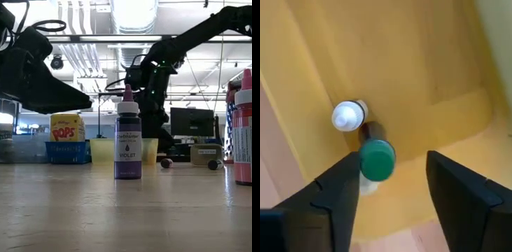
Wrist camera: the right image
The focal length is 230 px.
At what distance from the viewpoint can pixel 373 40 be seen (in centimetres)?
15.9

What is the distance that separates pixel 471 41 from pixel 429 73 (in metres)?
0.04

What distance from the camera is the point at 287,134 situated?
103mm

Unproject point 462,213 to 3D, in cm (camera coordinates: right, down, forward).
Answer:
(2.5, 2.9, 7.5)

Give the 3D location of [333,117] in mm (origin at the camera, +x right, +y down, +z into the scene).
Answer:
(-29, -4, 124)

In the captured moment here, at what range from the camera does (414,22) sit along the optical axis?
15.6 cm

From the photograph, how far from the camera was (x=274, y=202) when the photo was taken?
178 mm

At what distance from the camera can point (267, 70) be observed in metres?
0.11

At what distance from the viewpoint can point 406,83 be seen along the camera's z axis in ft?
0.54

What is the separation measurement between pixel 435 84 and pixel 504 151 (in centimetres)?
6.2

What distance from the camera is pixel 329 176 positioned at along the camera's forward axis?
0.08 m

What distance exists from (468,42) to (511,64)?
0.03 meters

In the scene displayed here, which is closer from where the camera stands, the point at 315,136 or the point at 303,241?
the point at 303,241

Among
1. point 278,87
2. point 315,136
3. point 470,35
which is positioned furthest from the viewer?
point 470,35

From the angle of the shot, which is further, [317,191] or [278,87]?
[278,87]

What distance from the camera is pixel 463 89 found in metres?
0.16

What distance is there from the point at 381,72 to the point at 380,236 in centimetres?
10.6

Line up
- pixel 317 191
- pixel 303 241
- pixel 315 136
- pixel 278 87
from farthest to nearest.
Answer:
pixel 315 136, pixel 278 87, pixel 317 191, pixel 303 241

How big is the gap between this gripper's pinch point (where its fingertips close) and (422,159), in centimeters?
6.5

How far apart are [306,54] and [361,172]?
102 millimetres

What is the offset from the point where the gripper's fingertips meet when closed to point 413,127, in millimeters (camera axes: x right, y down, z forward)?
(14, -17, 59)

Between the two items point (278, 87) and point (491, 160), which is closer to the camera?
point (278, 87)

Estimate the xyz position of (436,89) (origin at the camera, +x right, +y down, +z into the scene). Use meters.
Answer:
(0.035, -0.026, 0.164)

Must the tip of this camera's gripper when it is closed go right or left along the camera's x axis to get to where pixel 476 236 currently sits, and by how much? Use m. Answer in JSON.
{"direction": "right", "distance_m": 0.021}

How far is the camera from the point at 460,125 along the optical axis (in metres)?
0.17

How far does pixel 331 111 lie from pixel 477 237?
12.7 centimetres

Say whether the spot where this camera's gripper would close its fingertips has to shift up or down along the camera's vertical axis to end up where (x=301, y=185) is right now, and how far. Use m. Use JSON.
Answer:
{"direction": "down", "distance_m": 0.028}
